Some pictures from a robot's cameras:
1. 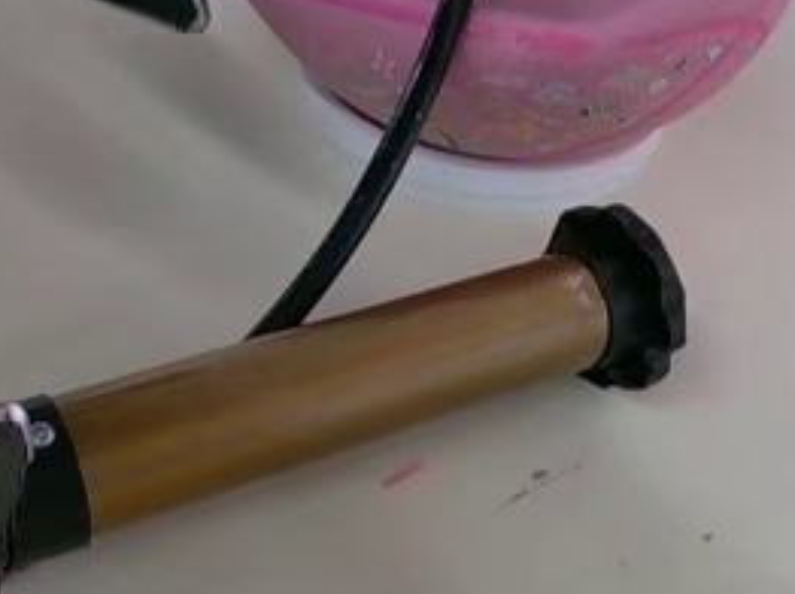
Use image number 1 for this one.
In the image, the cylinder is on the left.
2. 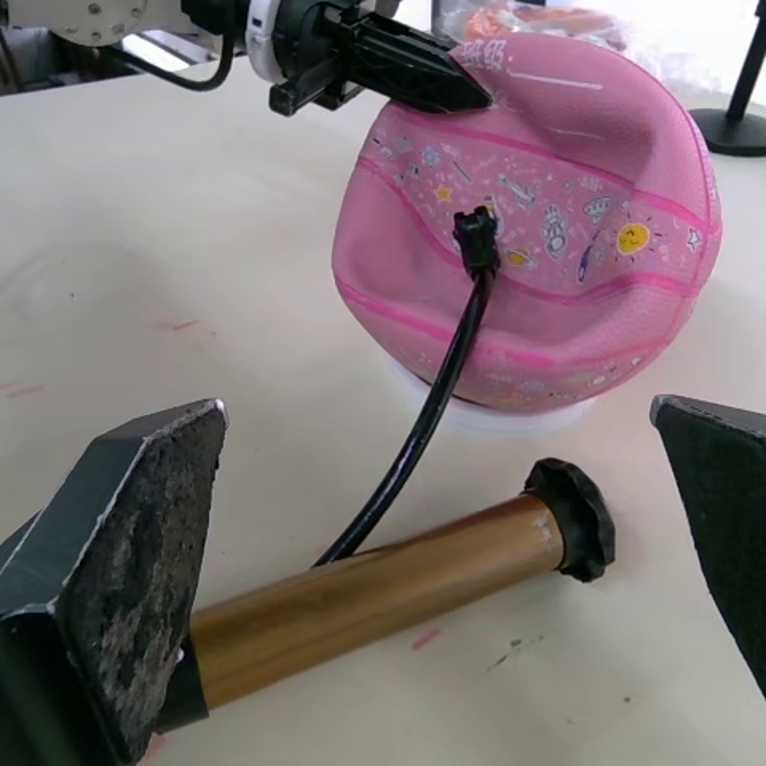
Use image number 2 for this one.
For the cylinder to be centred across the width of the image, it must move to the right.
